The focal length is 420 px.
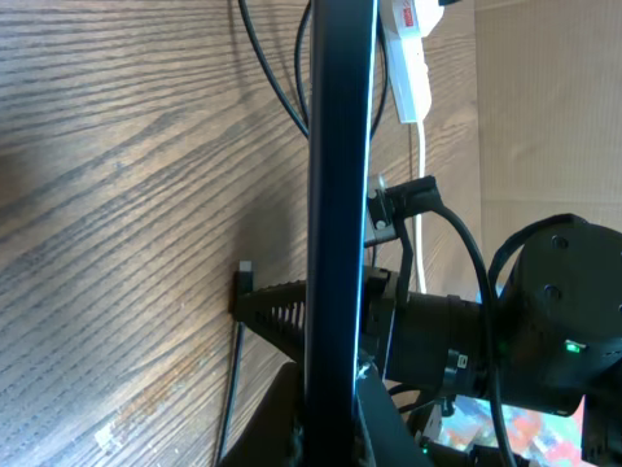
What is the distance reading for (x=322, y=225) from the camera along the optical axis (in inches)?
2.63

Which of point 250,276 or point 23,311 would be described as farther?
point 250,276

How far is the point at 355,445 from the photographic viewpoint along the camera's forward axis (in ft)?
0.20

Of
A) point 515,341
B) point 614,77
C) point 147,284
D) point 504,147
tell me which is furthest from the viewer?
point 504,147

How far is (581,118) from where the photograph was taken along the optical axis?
31.06 inches

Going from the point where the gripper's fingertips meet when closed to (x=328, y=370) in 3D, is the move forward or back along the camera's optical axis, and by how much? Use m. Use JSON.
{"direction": "back", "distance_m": 0.023}

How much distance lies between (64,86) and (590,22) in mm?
860

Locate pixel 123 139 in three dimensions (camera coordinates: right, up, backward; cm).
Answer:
(-9.4, 4.7, -21.1)

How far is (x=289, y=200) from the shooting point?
33.2cm

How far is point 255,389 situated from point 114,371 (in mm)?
123

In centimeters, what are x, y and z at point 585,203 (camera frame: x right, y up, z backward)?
(55.3, 6.1, -84.4)

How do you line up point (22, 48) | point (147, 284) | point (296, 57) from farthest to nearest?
point (296, 57) > point (147, 284) > point (22, 48)

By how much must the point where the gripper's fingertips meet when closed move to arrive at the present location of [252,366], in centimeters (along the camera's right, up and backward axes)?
(-4.2, -6.3, -21.1)

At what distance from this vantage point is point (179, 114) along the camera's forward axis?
0.24 meters

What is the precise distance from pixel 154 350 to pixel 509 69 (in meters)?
0.84

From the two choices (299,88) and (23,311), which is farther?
(299,88)

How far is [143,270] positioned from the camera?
225 millimetres

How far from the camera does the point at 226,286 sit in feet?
0.91

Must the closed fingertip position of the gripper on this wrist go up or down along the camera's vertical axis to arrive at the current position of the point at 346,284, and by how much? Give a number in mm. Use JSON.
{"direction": "up", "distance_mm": 26}

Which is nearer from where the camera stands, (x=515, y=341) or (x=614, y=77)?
(x=515, y=341)

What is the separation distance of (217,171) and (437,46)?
493mm

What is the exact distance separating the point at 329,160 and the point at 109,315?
187 millimetres

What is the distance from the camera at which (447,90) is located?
0.68m

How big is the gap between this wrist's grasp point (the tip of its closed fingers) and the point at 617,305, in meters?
0.15

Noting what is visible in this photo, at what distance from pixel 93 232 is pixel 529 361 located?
219 mm

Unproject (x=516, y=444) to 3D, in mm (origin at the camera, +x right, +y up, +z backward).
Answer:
(584, -600, -1187)

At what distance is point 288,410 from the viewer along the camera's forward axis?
0.233ft
